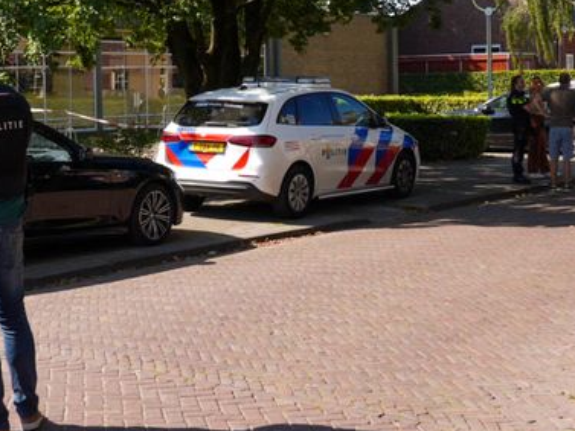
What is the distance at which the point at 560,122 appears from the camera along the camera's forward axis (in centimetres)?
1676

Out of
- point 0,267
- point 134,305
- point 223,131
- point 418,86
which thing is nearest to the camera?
point 0,267

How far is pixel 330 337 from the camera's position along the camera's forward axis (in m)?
7.75

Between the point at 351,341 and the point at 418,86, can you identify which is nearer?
the point at 351,341

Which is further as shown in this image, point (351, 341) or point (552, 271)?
point (552, 271)

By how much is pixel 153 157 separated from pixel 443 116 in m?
8.25

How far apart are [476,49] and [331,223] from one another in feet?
148

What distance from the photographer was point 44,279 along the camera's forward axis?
9.97 m

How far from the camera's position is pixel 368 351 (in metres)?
7.40

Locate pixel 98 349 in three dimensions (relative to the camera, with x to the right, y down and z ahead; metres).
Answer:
(-1.26, 0.90, 7.32)

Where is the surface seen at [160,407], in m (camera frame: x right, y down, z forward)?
(-0.69, 1.05, 6.01)

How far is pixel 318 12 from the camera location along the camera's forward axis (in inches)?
812

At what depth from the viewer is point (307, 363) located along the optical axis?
702cm

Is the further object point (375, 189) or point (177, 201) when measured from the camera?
point (375, 189)

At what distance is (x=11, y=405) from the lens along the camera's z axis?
19.9 ft

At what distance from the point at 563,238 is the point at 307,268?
11.5ft

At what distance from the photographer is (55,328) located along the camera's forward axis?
8.01 metres

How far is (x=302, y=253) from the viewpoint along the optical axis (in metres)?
11.7

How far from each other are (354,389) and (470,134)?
53.7 feet

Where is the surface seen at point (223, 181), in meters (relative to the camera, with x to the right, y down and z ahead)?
(-0.79, -0.41, 13.46)

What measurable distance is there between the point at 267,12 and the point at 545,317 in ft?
35.2

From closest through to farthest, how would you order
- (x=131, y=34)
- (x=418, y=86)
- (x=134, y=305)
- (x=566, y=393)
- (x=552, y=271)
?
(x=566, y=393) → (x=134, y=305) → (x=552, y=271) → (x=131, y=34) → (x=418, y=86)

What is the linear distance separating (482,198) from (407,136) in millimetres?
1457
